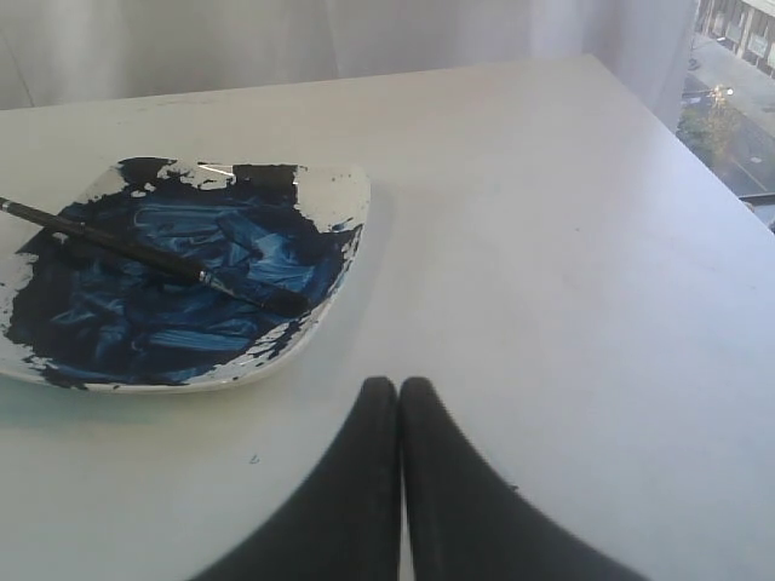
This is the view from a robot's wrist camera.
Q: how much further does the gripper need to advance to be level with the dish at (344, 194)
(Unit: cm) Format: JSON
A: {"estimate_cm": 34.4}
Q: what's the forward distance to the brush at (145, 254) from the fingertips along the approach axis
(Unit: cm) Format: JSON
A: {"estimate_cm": 28.3}
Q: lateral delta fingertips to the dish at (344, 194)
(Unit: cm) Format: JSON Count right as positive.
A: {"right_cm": -3.0}
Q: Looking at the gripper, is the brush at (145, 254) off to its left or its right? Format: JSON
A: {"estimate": "left"}
